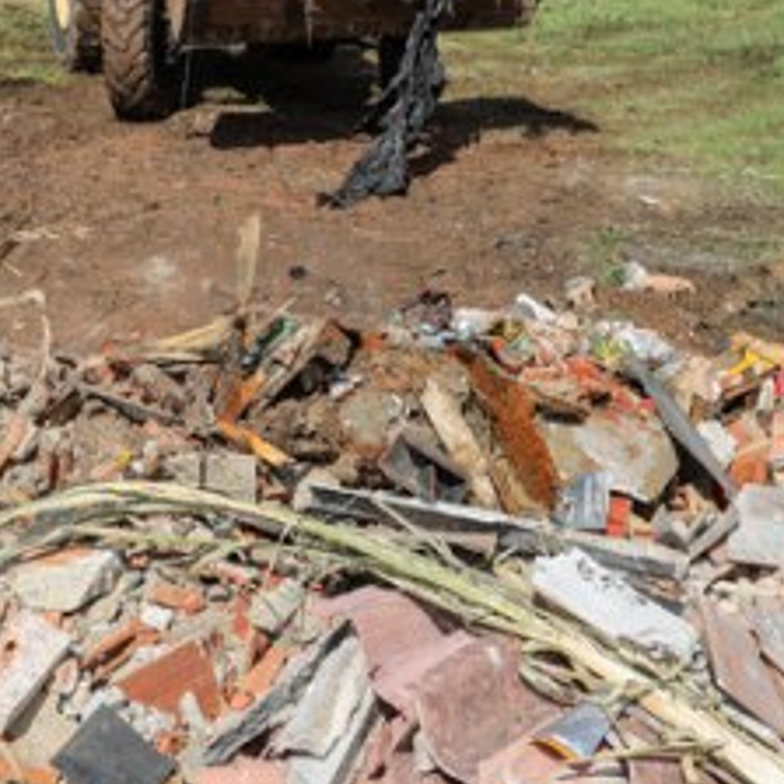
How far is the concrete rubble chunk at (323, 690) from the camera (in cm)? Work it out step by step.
Opposite edges: (359, 640), (278, 751)
Physical size ≈ 33.8 cm
Size in the image = √((359 − 278)² + (751 − 640)²) = 137 px
Focal length ≈ 1450 px
Distance from the camera = focal length × physical size ÷ size in the image = 1450 × 33.8 ÷ 137 = 357.7 cm
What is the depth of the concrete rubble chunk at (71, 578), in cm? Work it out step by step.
Opposite edges: (9, 598), (121, 564)
Physical size ≈ 32.6 cm
Size in the image = √((121 − 9)² + (598 − 564)²) = 117 px
Distance from the camera = focal length × physical size ÷ size in the image = 1450 × 32.6 ÷ 117 = 404.0 cm
